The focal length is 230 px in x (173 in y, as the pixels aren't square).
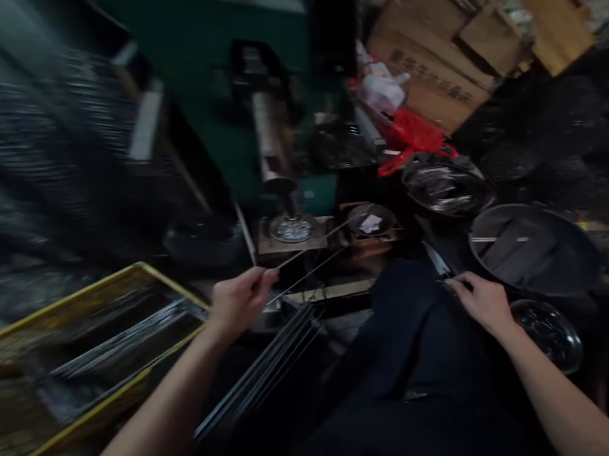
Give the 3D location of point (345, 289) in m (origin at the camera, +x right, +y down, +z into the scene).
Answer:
(0.169, 0.330, 0.949)

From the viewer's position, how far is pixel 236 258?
3.686ft

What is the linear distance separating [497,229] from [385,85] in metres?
0.69

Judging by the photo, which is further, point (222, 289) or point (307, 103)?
point (307, 103)

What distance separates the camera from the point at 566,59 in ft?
2.06

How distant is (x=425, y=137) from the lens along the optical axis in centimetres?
78.0

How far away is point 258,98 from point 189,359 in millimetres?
527

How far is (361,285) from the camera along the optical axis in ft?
3.09

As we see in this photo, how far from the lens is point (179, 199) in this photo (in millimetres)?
946

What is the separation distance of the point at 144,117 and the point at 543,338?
43.18 inches

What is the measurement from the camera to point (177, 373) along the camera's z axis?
0.34 meters

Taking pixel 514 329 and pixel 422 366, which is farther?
pixel 422 366

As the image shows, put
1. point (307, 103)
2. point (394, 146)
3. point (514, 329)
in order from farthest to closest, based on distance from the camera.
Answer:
point (394, 146) → point (307, 103) → point (514, 329)

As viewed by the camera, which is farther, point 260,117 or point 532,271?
point 532,271

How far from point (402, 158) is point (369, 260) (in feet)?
1.98

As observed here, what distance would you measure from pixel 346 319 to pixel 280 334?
0.53m

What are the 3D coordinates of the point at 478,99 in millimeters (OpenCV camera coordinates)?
(714, -731, 778)

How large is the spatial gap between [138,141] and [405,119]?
2.626 ft

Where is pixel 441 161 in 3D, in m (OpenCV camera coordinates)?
(0.622, -0.412, 0.925)

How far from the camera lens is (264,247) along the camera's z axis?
1016 millimetres

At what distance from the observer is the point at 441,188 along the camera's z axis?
0.79 meters

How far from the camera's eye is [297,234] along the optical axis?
0.95m

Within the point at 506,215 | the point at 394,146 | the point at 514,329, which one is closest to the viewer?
the point at 514,329
